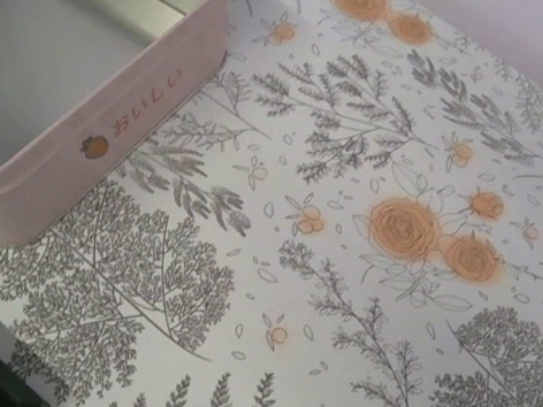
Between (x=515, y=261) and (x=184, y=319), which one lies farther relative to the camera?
(x=515, y=261)

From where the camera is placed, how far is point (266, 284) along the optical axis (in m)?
0.288

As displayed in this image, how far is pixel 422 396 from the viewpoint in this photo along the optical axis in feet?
0.865

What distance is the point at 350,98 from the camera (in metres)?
0.359

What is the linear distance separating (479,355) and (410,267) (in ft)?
0.185

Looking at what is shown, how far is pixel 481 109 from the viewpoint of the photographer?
1.196ft

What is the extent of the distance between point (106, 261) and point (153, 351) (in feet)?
0.171

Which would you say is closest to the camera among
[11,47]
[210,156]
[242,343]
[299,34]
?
[242,343]

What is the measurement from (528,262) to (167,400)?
0.204 m

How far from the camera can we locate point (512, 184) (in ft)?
1.100

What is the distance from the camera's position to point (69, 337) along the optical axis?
0.870 feet

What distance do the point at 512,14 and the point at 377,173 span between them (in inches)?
5.90

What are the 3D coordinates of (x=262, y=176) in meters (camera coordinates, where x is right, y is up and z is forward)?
(-0.004, 0.014, 0.322)

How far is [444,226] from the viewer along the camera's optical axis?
0.315 meters

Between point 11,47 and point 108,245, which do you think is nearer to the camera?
point 108,245

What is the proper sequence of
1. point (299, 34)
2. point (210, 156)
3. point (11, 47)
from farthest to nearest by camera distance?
point (299, 34), point (11, 47), point (210, 156)

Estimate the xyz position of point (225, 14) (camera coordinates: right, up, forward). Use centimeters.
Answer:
(-2.5, 10.3, 32.9)

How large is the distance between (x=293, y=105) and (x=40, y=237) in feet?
0.520

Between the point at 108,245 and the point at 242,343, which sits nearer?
the point at 242,343

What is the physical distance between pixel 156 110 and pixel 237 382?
151 mm

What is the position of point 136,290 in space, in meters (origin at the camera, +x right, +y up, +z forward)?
(-0.064, -0.042, 0.280)

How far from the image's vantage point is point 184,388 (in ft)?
0.843

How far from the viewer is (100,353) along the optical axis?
0.262m
